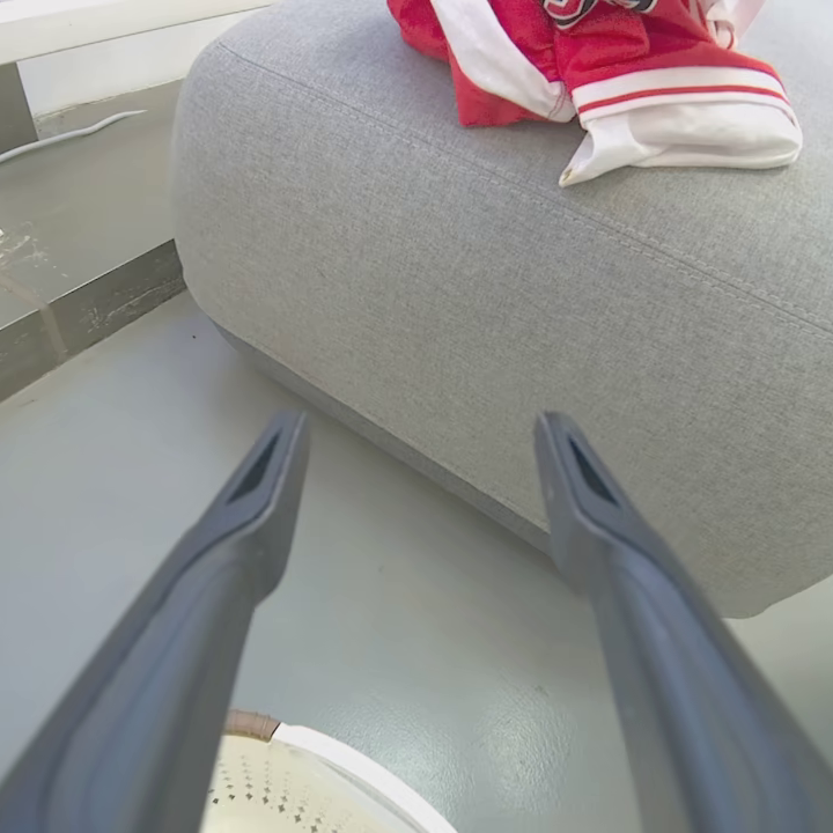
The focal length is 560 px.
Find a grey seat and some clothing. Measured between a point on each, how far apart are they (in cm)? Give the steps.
Grey seat: at (708, 308), depth ≈ 29.2 cm
Clothing: at (631, 65), depth ≈ 28.0 cm
Offset in the image plane ≈ 12.9 cm
Depth offset = 29.2 - 28.0 = 1.2 cm
Distance = √(offset in the image plane² + depth offset²) = √(12.9² + 1.2²) = 13.0 cm
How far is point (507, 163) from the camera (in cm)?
31.6
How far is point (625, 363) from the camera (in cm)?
31.4
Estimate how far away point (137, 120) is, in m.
0.790
